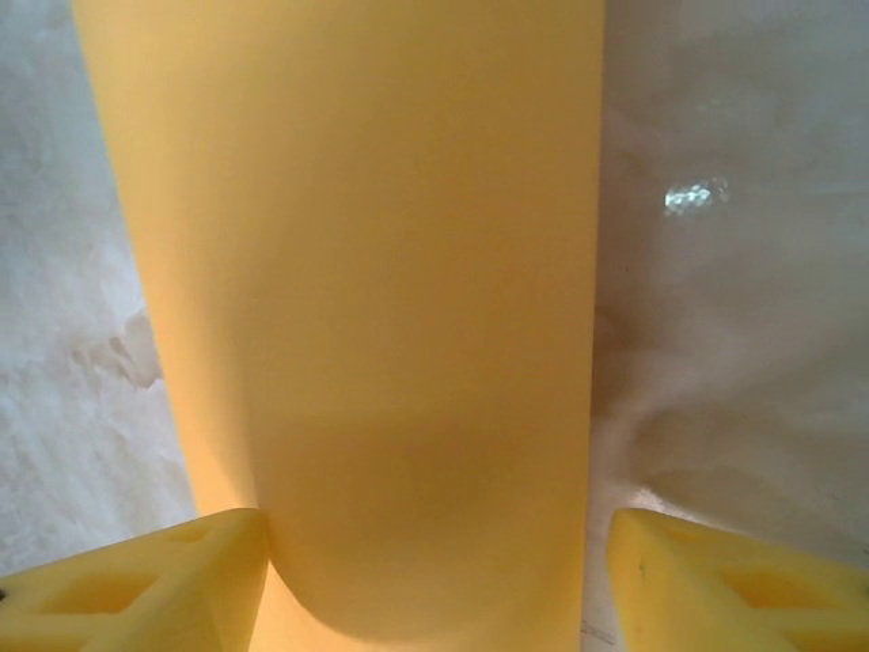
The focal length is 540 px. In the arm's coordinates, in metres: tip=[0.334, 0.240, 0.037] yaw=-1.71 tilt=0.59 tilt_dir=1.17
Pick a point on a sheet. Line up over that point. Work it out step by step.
Sheet: at (367, 299)
Spot straight below the gripper: (438, 533)
Error right in the picture ≈ -0.008 m
Error up in the picture ≈ 0.043 m
Picture right, in the arm's axes = (cos(yaw), sin(yaw)) = (cos(-1.71), sin(-1.71)) = (-0.139, -0.990)
Picture up, in the arm's axes = (-sin(yaw), cos(yaw)) = (0.990, -0.139)
Move = error right · picture right + error up · picture up = -0.008 · (-0.139, -0.990) + 0.043 · (0.990, -0.139) = (0.044, 0.002) m
New position = tip + move = (0.334, 0.240) + (0.044, 0.002) = (0.378, 0.242) m
Length of the move = √(0.044² + 0.002²) = 0.044 m
Lined up to begin with (within 0.02 m)? 0.044 ≥ 0.02, so no
